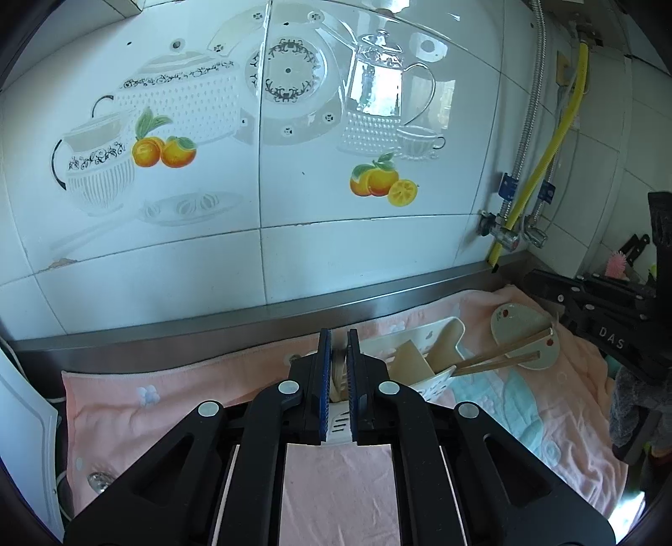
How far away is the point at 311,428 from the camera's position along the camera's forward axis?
6.3cm

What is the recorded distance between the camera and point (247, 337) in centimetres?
31.0

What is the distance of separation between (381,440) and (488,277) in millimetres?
517

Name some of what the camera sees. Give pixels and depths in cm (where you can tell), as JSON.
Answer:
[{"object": "white slotted utensil holder", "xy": [437, 357], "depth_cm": 32.0}, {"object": "wooden chopstick", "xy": [337, 370]}]

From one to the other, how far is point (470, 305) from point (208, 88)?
53.9 centimetres

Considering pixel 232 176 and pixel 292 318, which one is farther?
pixel 292 318

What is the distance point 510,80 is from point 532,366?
1.681ft

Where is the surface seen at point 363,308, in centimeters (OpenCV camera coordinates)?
(3.6, 5.4, 36.9)

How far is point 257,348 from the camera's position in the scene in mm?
318

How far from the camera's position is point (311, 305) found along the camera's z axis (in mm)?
338

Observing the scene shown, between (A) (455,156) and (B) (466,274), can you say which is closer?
(A) (455,156)

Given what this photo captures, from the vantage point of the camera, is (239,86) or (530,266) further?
(530,266)

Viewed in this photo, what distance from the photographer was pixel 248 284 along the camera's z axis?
0.30 m

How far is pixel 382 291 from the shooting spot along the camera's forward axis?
0.38 metres

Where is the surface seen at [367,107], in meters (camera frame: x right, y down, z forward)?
(0.030, -0.170, 0.229)

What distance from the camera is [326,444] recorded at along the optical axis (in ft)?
0.91

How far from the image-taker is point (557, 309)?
0.47 metres

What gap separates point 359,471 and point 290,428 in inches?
11.13
